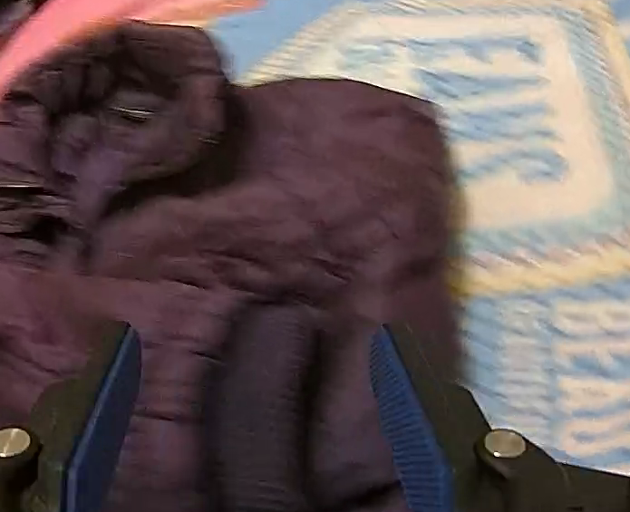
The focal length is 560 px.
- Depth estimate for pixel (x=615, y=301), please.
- 22.6 centimeters
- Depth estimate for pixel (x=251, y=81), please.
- 42.8 centimeters
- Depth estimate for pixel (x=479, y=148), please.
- 31.3 centimeters
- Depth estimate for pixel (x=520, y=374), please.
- 21.8 centimeters
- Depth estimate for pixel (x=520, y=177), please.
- 29.0 centimeters
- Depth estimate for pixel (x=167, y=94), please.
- 41.4 centimeters
